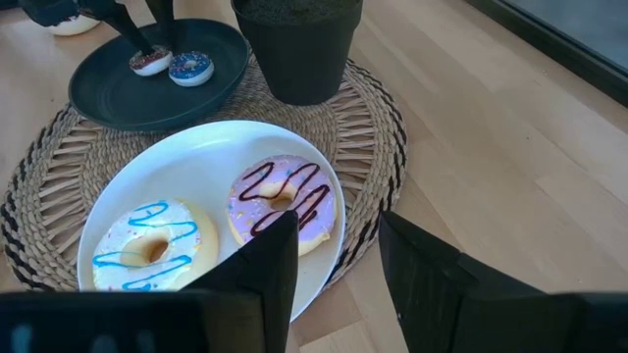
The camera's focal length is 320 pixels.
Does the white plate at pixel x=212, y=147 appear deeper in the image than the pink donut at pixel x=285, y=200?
yes
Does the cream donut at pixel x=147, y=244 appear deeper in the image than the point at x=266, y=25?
no
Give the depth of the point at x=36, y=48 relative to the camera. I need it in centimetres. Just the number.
45.7
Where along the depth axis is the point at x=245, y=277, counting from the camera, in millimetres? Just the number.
64
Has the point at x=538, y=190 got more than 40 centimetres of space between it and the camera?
no
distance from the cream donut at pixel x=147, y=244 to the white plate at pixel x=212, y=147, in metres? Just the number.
0.108
